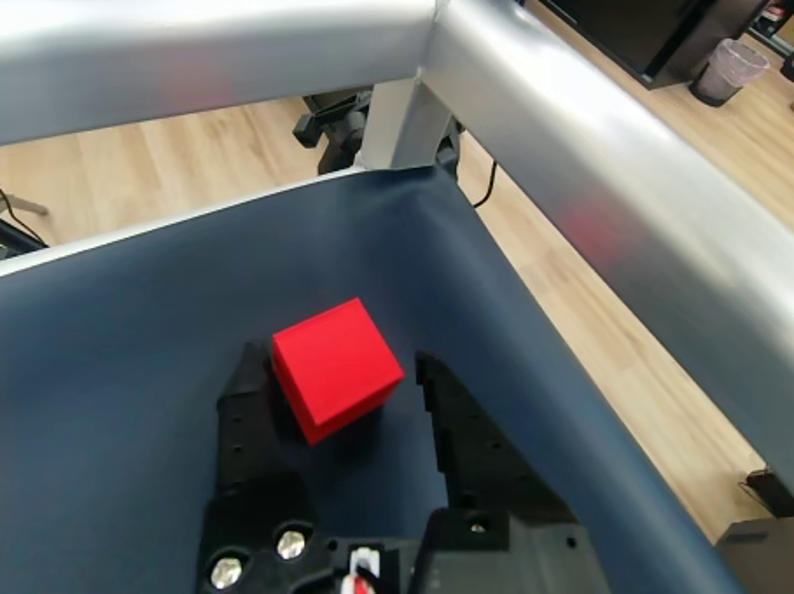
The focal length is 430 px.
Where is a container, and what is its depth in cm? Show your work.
Position in the image: (735, 65)
Endpoints: (710, 56), (741, 87)
Span in pixels = √((741 - 710)² + (87 - 56)²) = 44 px
True span ≈ 23.2 cm
Distance from the camera = focal length · true span / span in pixels = 430 · 23.2 / 44 = 226.7 cm
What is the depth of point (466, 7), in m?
0.128
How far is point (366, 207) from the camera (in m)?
0.196
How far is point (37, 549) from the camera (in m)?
0.106
